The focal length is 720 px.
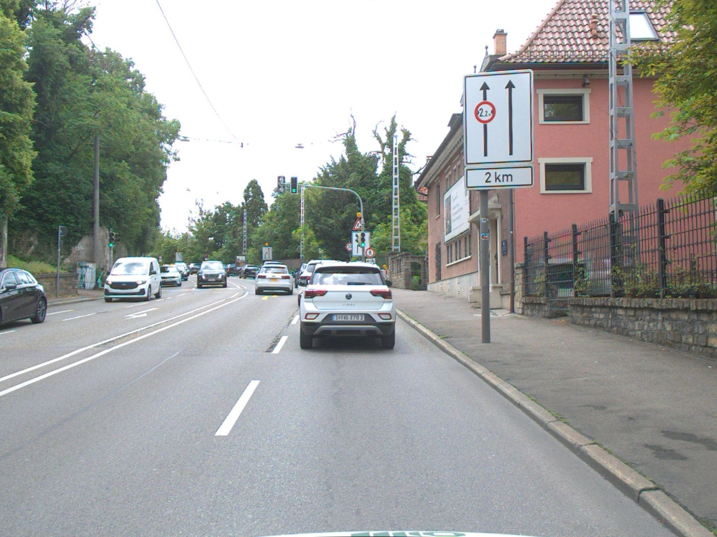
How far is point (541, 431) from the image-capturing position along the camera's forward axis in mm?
6613

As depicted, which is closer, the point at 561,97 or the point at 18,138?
the point at 561,97

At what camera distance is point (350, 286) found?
12456 millimetres

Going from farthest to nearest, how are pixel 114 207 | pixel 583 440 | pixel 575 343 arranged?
pixel 114 207, pixel 575 343, pixel 583 440

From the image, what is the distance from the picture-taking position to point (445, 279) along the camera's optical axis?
32563 mm

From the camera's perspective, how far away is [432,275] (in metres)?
37.4

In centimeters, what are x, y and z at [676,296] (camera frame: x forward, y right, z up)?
(1098, 487, -42)

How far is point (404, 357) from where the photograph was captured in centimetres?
1206

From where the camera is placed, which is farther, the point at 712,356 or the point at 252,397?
the point at 712,356

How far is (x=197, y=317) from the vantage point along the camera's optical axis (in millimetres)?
20726

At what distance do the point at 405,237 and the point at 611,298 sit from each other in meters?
37.7

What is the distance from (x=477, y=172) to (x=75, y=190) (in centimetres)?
3051

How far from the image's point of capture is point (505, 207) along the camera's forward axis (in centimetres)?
2164

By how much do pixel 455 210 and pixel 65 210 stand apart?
22554 mm

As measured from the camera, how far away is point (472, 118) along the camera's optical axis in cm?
1304

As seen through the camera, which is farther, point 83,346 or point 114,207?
point 114,207

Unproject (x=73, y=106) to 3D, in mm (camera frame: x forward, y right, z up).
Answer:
(41559, -16287, 8845)

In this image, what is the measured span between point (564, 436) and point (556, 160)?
49.8 ft

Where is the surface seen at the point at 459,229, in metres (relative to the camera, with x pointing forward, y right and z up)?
(29.02, 4.07, 1.49)

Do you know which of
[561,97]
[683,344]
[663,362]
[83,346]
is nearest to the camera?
[663,362]

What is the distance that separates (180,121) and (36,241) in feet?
92.8

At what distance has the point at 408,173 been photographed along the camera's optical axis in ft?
181

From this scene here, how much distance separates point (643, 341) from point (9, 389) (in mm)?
9557
